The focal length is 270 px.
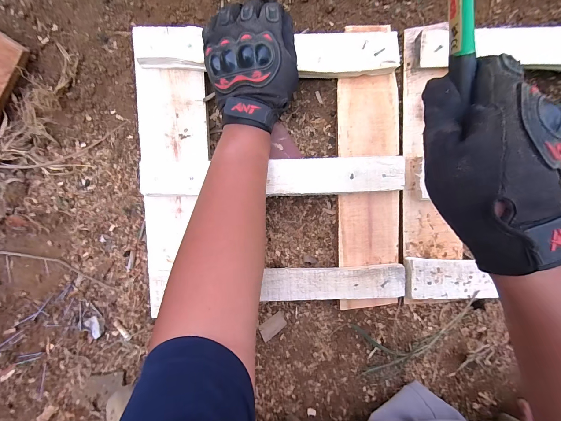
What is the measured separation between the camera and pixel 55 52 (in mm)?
371

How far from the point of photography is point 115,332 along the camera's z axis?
0.380 m

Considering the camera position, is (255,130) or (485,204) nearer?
(485,204)

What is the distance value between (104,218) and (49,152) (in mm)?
122

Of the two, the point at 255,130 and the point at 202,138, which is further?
the point at 202,138

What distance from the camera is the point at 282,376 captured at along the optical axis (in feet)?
1.272

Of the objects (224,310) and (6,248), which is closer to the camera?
(224,310)

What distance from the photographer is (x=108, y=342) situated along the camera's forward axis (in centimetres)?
37.6

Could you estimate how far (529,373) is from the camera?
0.208 metres

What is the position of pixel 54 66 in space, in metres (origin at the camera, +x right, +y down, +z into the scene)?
(-0.311, -0.198, 0.371)

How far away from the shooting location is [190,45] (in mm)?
342

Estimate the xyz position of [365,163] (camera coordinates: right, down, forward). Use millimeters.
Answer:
(115, -64, 365)

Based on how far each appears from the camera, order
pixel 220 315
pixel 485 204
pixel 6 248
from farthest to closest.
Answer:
pixel 6 248 → pixel 220 315 → pixel 485 204

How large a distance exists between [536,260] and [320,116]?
0.303 metres

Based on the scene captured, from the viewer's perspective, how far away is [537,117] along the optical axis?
0.169 m

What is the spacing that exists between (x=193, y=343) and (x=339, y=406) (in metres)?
0.285

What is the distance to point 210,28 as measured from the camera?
0.323 m

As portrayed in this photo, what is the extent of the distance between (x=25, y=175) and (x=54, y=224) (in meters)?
0.083

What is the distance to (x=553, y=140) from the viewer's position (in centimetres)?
17.1

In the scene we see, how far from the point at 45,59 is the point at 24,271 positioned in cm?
30.0

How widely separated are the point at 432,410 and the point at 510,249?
0.304 metres

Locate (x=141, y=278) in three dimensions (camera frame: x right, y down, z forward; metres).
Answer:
(-0.200, 0.099, 0.389)

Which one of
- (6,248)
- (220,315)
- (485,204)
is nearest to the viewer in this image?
(485,204)
